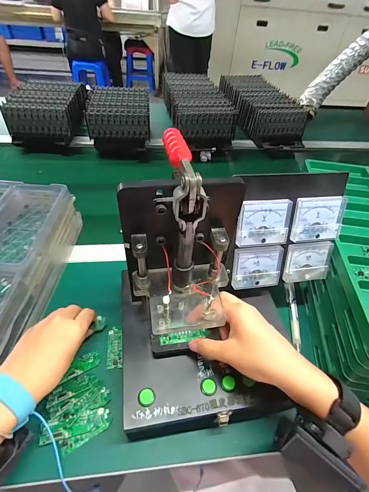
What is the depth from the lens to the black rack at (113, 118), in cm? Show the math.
Edge pixels: (114, 87), (114, 156)
Actual span parallel to the image plane ≈ 20.2 cm
Apparent span = 156 - 87 = 69 px
Focal length ≈ 270 px
Depth = focal length * actual span / apparent span = 270 * 20.2 / 69 = 79.0 cm
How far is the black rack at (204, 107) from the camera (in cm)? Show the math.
Edge pixels: (199, 74), (199, 151)
Actual span parallel to the image plane ≈ 24.5 cm
Apparent span = 151 - 74 = 77 px
Depth = focal length * actual span / apparent span = 270 * 24.5 / 77 = 85.9 cm
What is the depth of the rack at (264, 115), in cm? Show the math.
Edge pixels: (219, 85), (302, 141)
Actual span parallel to the image plane ≈ 34.0 cm
Apparent span = sqrt((302 - 219)^2 + (141 - 85)^2) = 100 px
Depth = focal length * actual span / apparent span = 270 * 34.0 / 100 = 91.8 cm
